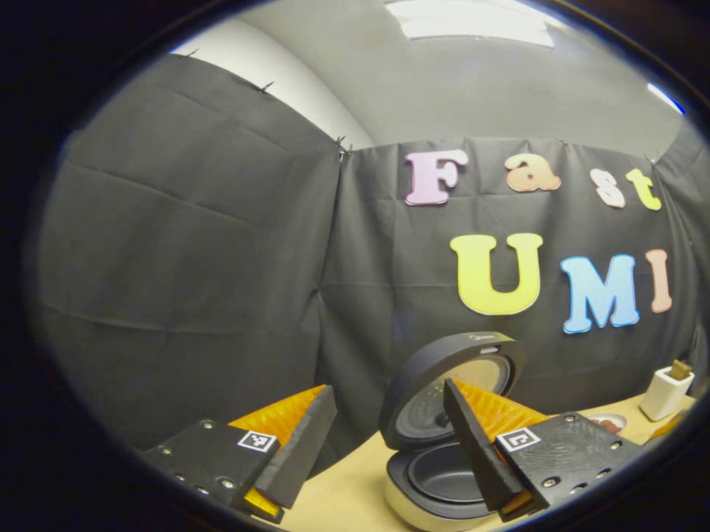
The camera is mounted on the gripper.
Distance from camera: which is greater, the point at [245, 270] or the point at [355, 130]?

The point at [355, 130]

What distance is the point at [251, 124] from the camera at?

0.742 m

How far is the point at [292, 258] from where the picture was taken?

0.910 m

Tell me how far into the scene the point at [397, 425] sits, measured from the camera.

0.263 m

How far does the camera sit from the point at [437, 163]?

0.972 m

